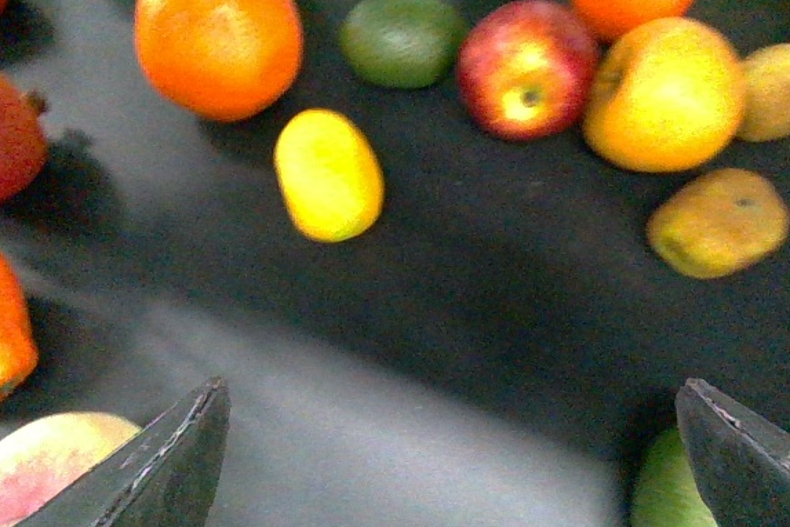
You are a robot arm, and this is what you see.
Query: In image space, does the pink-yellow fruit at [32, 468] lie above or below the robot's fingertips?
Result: below
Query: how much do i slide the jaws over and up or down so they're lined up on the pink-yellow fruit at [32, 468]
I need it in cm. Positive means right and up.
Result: (-16.0, -10.9)
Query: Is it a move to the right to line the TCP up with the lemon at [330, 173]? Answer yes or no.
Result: no
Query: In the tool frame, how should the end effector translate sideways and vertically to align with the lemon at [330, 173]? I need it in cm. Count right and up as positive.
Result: (-4.9, -3.2)
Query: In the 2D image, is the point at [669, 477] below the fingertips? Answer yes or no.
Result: yes
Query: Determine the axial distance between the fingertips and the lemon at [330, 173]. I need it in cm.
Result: 21.3
